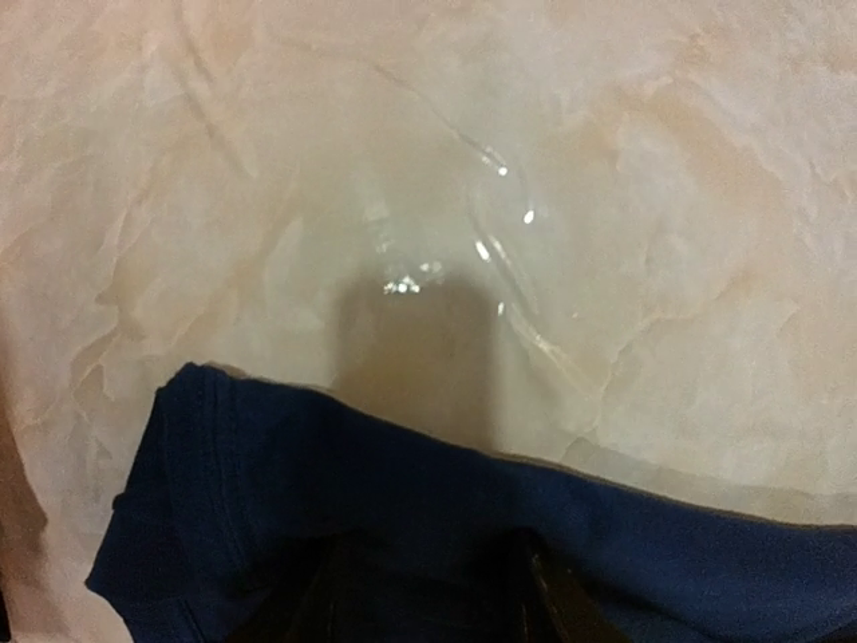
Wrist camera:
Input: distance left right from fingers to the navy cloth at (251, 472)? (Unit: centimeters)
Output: 4.1 cm left
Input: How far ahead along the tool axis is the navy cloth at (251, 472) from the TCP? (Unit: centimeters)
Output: 1.0 cm
